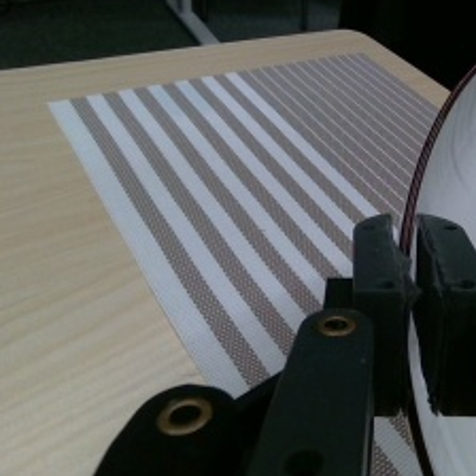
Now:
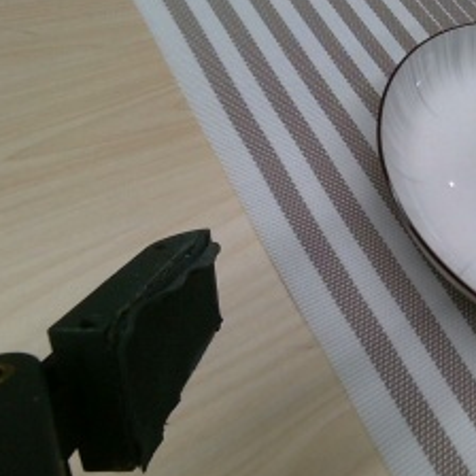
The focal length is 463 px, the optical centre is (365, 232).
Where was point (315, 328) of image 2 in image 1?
[198, 360]
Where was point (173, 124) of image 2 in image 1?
[85, 213]
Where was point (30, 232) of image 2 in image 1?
out of view
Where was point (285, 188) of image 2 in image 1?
[179, 255]
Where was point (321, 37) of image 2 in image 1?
[217, 146]
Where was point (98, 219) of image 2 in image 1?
[11, 287]
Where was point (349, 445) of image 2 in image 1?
hidden
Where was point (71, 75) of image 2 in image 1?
out of view
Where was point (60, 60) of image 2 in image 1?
out of view
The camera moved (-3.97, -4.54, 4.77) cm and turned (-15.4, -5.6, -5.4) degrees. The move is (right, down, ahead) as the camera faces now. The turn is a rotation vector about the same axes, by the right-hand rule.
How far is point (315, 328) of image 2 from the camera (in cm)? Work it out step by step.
Match in image 1: (198, 360)
Lens distortion: small
With the camera's turn undone = (198, 360) rotated by (15.4, 5.6, 5.4) degrees = (247, 218)
Shift in y = 218 − 328 = -110 px
Pixels from centre = 218 − 232 = -14 px
Depth = (focal length × move down − pixels from centre × move ahead) ÷ shift = (463 × (-4.54) − (-14) × 4.77) ÷ (-110) = (-2102.02 − (-66.78)) ÷ (-110) = -2035.24 ÷ (-110) = 18.5 cm
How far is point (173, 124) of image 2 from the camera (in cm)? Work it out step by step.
Match in image 1: (85, 213)
Lens distortion: small
With the camera's turn undone = (85, 213) rotated by (15.4, 5.6, 5.4) degrees = (139, 63)
Shift in y = 63 − 124 = -61 px
Pixels from centre = 63 − 232 = -169 px
Depth = (focal length × move down − pixels from centre × move ahead) ÷ shift = (463 × (-4.54) − (-169) × 4.77) ÷ (-61) = (-2102.02 − (-806.13)) ÷ (-61) = -1295.89 ÷ (-61) = 21.2 cm
